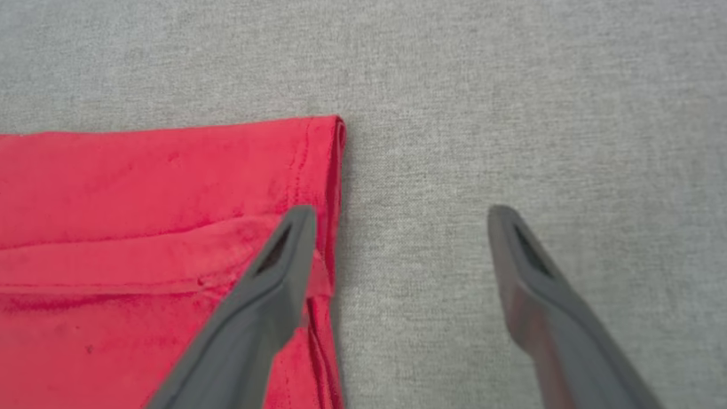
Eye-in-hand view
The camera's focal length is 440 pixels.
Determine the distance from the surface at (130, 66) to the surface at (129, 286). Tell me briefly. Around 119 millimetres, point to point.
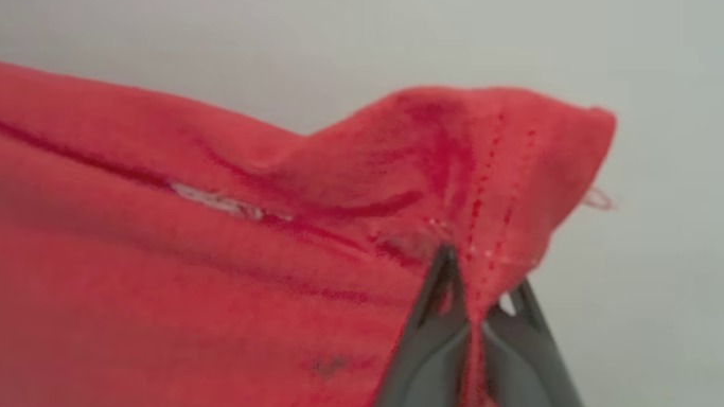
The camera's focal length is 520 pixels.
Determine the distance from the surface at (717, 11) to the surface at (100, 39). Tell me briefly. Around 324 millimetres, point to point.
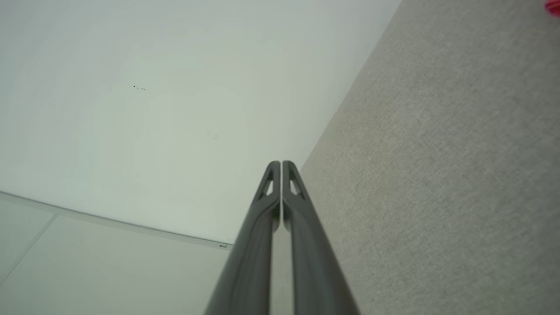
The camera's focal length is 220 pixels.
Determine the distance from the surface at (486, 170) to the surface at (113, 96). Tell me briefly. Around 797 millimetres, point to point.
